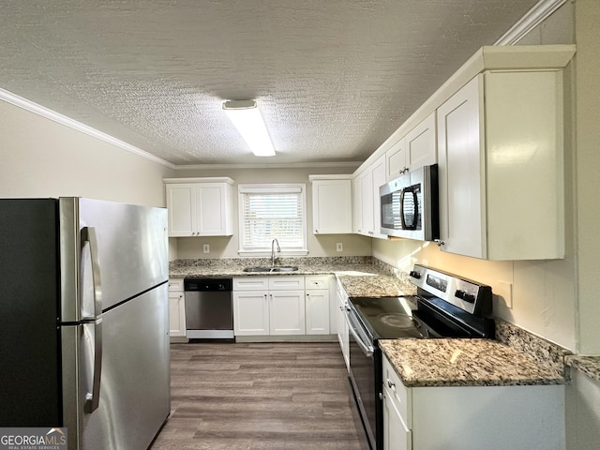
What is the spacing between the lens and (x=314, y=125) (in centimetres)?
259

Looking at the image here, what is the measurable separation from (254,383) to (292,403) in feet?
1.59

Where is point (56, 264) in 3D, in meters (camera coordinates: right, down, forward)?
(-1.12, 0.18, 1.34)

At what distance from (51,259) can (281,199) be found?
3.15 metres

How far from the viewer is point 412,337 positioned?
163cm

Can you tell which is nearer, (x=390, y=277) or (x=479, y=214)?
(x=479, y=214)

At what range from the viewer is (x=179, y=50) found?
1455 millimetres

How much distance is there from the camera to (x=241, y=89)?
187 centimetres

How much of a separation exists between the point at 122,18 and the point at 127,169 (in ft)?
7.52

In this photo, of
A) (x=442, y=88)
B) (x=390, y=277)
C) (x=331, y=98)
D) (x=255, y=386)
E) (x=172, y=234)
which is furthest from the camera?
(x=172, y=234)

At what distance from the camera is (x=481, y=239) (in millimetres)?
1157

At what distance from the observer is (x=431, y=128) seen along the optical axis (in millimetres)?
1546

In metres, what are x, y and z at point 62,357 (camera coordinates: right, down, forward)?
(-1.10, 0.61, 1.35)

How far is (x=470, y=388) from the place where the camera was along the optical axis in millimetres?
1170

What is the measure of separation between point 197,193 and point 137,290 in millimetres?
2381

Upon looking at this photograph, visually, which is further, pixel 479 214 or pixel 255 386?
pixel 255 386

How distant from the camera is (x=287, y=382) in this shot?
9.07 ft

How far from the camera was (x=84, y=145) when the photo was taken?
256cm

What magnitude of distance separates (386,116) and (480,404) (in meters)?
2.08

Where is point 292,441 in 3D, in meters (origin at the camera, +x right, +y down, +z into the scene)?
(-0.05, 1.50, 2.03)

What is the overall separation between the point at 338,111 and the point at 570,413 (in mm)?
2139

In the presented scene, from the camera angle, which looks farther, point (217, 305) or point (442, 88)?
point (217, 305)

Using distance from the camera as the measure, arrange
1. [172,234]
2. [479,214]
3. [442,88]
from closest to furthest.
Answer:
1. [479,214]
2. [442,88]
3. [172,234]
